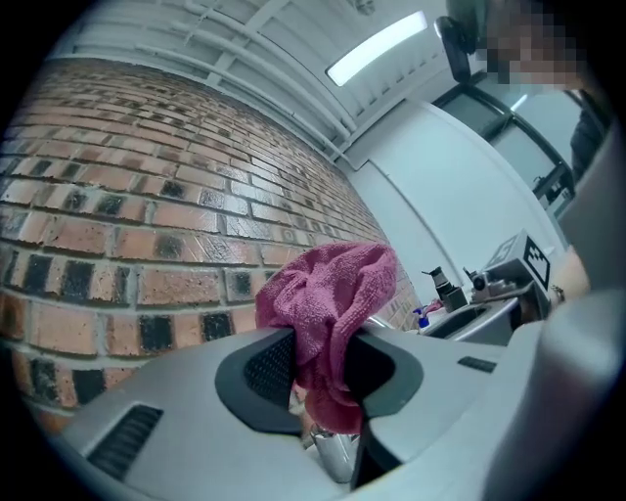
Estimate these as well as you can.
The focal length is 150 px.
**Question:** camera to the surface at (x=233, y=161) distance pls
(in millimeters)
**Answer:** 363 millimeters

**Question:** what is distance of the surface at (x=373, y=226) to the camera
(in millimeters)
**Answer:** 1202 millimeters

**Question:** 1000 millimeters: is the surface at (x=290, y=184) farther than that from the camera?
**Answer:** no

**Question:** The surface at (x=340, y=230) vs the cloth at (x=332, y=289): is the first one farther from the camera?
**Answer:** yes

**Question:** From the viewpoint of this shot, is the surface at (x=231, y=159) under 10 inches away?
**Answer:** no

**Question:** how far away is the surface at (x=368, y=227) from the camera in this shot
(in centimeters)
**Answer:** 104.2 centimeters

